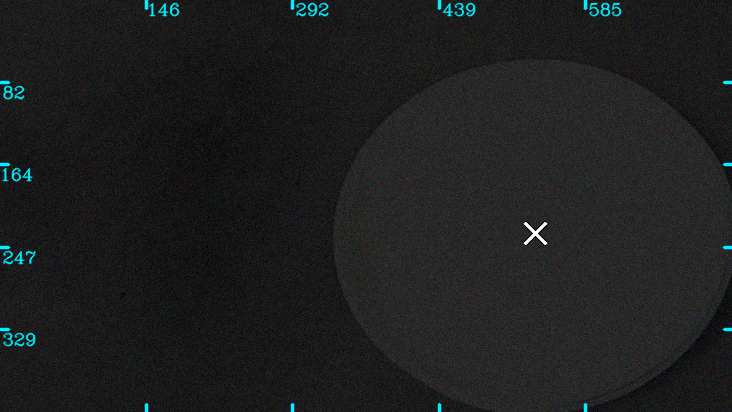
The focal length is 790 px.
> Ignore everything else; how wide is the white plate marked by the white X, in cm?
From the image, the width of the white plate marked by the white X is estimated at 20.1 centimetres.
